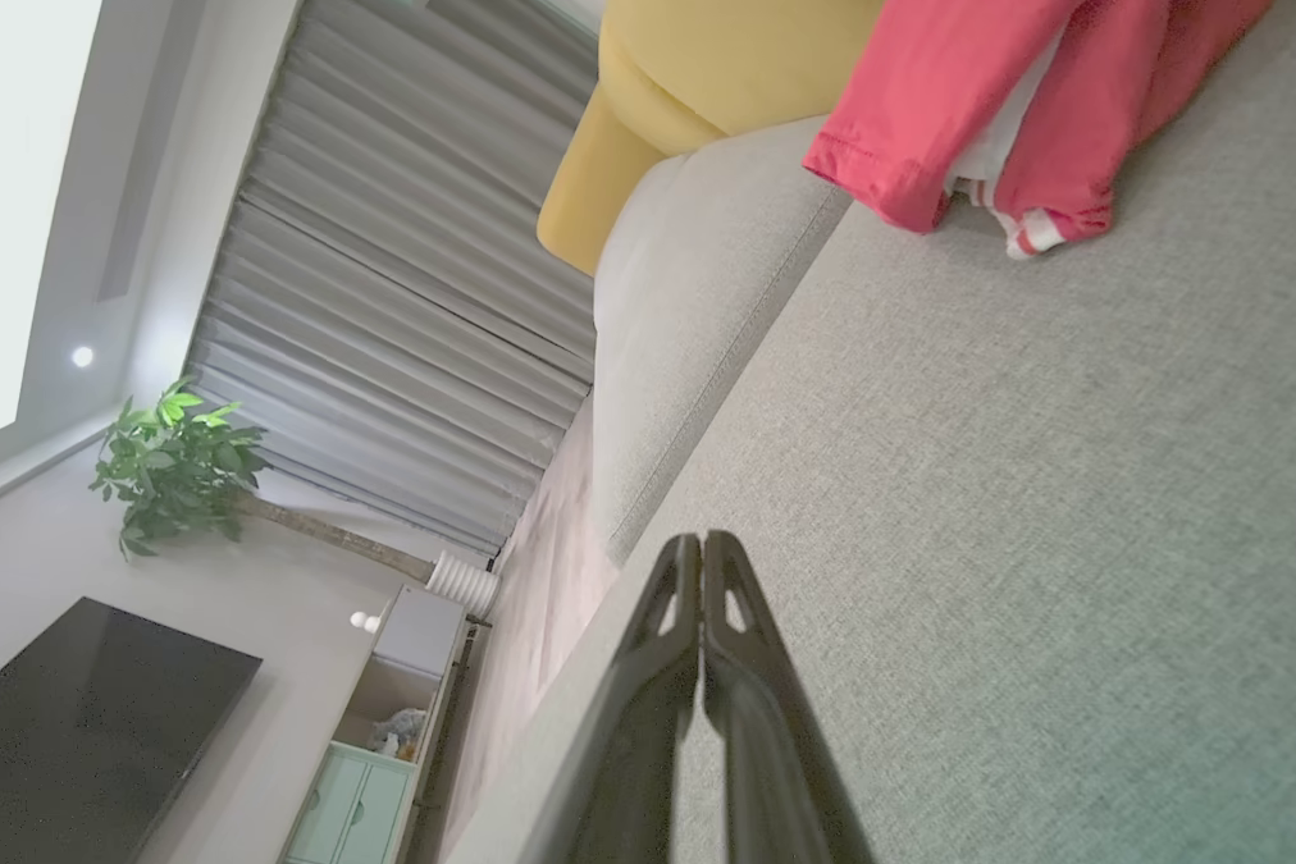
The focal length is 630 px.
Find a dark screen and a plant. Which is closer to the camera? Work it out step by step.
Dark screen: at (41, 746), depth ≈ 190.5 cm
Plant: at (176, 464), depth ≈ 279.9 cm
Compare the depths: 190.5 < 279.9
Closer to the camera: dark screen
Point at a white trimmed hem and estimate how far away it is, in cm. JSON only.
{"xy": [990, 154], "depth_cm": 19.9}
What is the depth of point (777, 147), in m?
0.722
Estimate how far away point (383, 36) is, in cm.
288.8
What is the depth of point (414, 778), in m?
2.279
